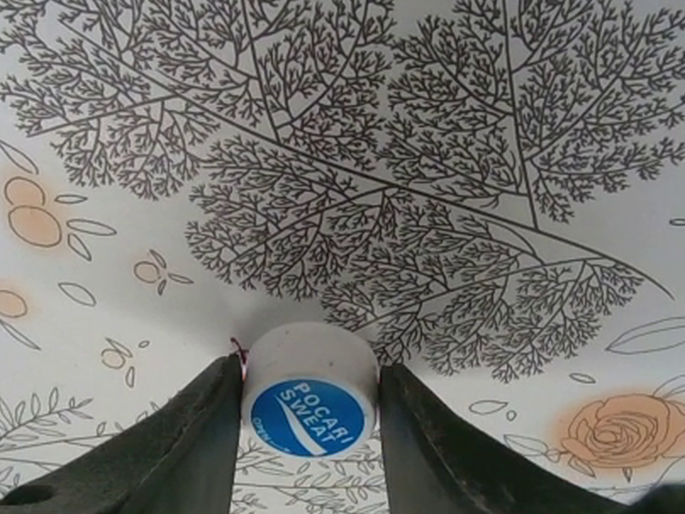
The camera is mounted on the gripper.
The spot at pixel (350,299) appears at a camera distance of 14.1 centimetres.
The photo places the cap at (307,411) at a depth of 13.7 centimetres.
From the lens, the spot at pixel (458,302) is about 14.1 centimetres away.
